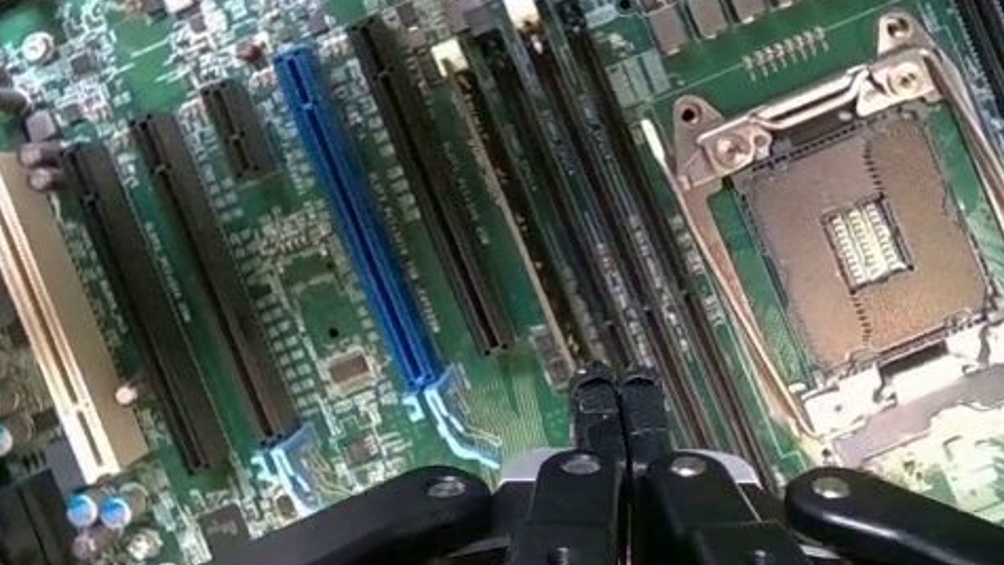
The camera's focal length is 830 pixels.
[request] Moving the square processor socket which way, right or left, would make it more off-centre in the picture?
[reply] Right.
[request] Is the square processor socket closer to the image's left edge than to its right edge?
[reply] No.
